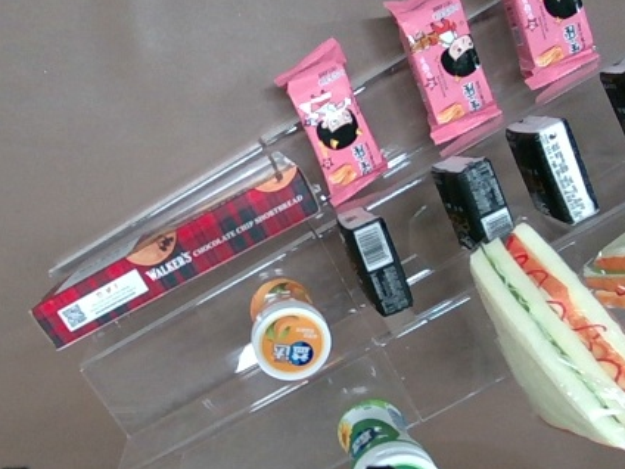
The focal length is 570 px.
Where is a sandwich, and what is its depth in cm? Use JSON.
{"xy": [588, 379], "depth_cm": 33.8}
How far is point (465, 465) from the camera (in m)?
0.614
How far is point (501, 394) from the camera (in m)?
0.594
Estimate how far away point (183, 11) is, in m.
0.501
